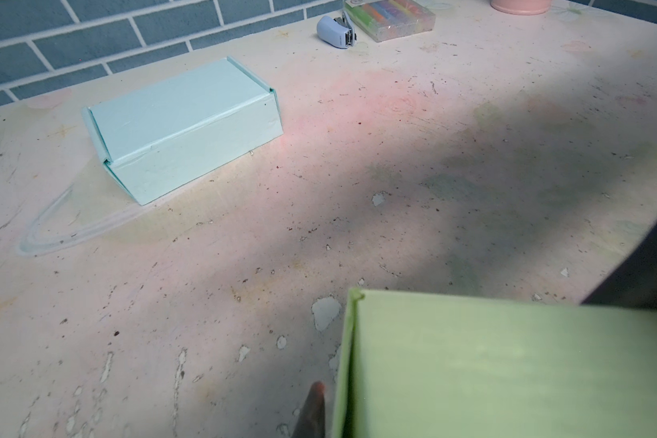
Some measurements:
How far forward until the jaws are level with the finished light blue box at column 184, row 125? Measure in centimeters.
Approximately 18.8 cm.
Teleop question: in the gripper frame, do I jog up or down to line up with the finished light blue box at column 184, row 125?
Move up.
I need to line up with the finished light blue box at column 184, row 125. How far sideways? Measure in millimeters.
It's 127 mm left.
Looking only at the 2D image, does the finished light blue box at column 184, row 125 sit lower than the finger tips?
No.
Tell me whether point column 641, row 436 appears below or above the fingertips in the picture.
Point column 641, row 436 appears below the fingertips in the picture.
